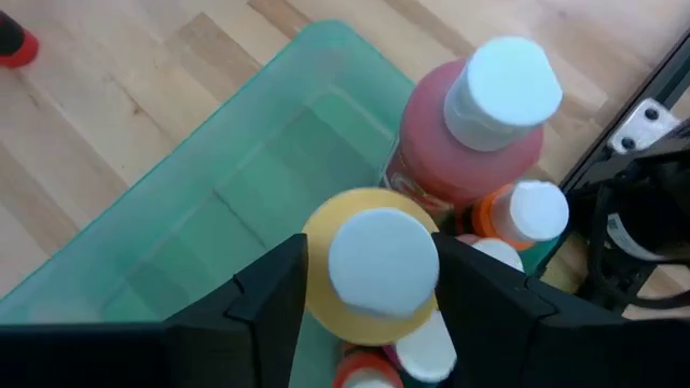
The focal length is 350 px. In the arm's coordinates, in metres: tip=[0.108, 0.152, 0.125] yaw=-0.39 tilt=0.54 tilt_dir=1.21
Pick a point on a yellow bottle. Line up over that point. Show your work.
Yellow bottle: pixel (372, 271)
Where the gripper would land: (377, 251)
Offset right in the image ≈ -0.003 m
Offset up in the image ≈ -0.006 m
Image right, in the arm's axes = (cos(yaw), sin(yaw)) = (cos(-0.39), sin(-0.39)) = (0.925, -0.380)
Image up, in the arm's axes = (-sin(yaw), cos(yaw)) = (0.380, 0.925)
Move = offset right * image right + offset up * image up = -0.003 * (0.925, -0.380) + (-0.006) * (0.380, 0.925) = (-0.005, -0.004) m
Goal = tip + move = (0.108, 0.152) + (-0.005, -0.004) = (0.103, 0.148) m
Distance to move = sqrt((-0.005)^2 + (-0.004)^2) = 0.006 m
Already lined up (within 0.02 m)? 0.006 < 0.02, so yes
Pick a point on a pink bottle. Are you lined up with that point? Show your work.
Pink bottle: pixel (474, 120)
Where the gripper would land: (377, 251)
Offset right in the image ≈ 0.027 m
Offset up in the image ≈ 0.036 m
Image right, in the arm's axes = (cos(yaw), sin(yaw)) = (cos(-0.39), sin(-0.39)) = (0.925, -0.380)
Image up, in the arm's axes = (-sin(yaw), cos(yaw)) = (0.380, 0.925)
Move = offset right * image right + offset up * image up = 0.027 * (0.925, -0.380) + 0.036 * (0.380, 0.925) = (0.039, 0.023) m
Goal = tip + move = (0.108, 0.152) + (0.039, 0.023) = (0.147, 0.175) m
Distance to move = sqrt(0.039^2 + 0.023^2) = 0.045 m
Lined up (within 0.02 m)? 0.045 >= 0.02, so no
